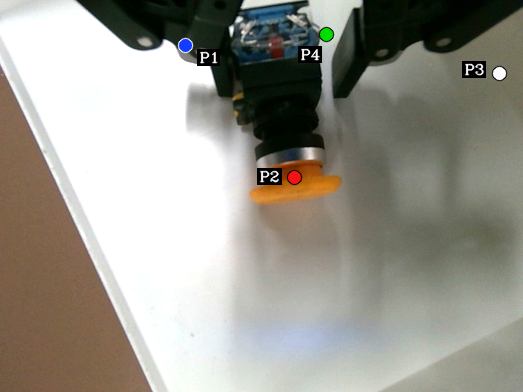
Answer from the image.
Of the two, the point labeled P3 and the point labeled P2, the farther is the point labeled P3.
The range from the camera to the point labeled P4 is 0.163 metres.
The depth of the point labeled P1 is 0.113 metres.
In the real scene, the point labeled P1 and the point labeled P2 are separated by 0.064 metres, point to point.
